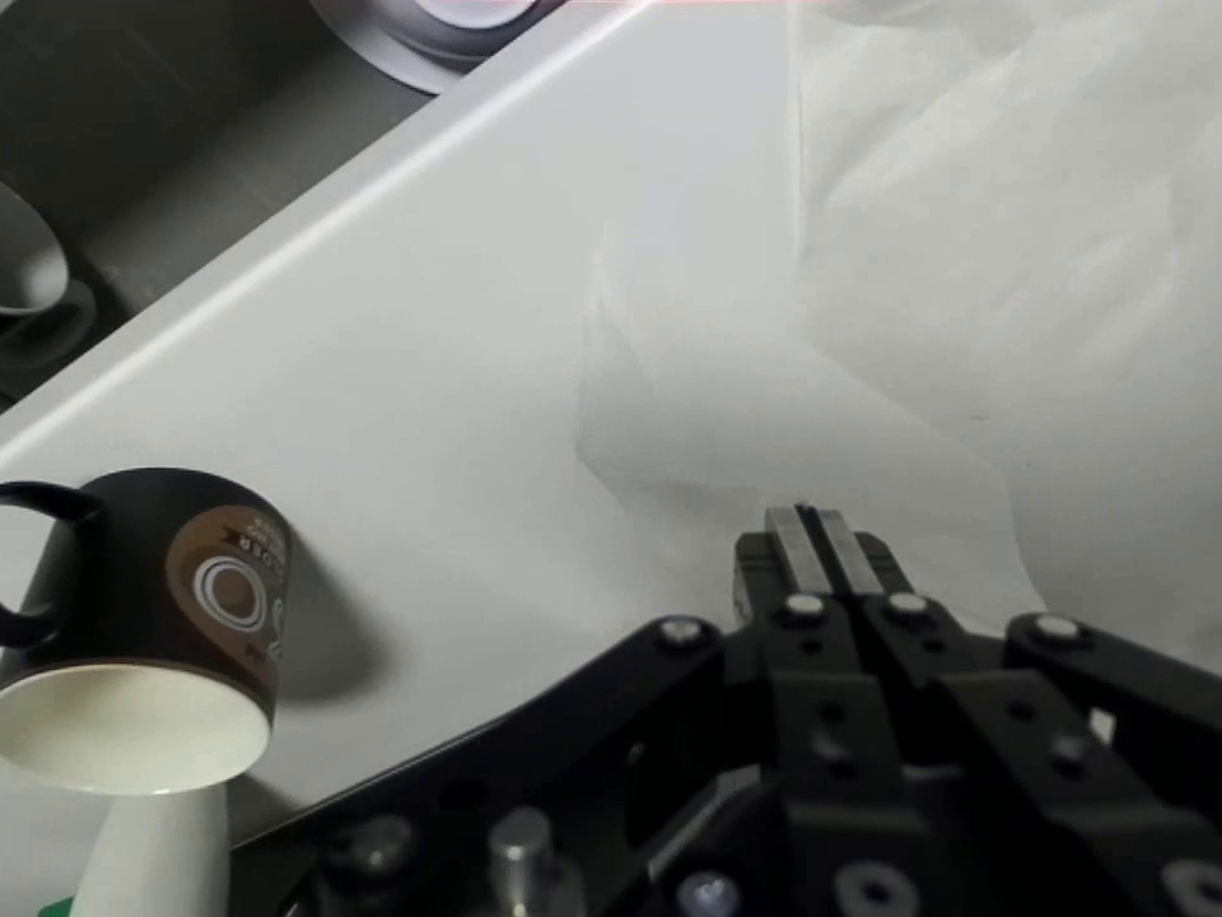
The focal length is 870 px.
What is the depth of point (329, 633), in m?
0.421
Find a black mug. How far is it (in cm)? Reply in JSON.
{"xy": [136, 599], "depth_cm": 28.8}
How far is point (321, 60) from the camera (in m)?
0.422
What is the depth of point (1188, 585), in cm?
53.6
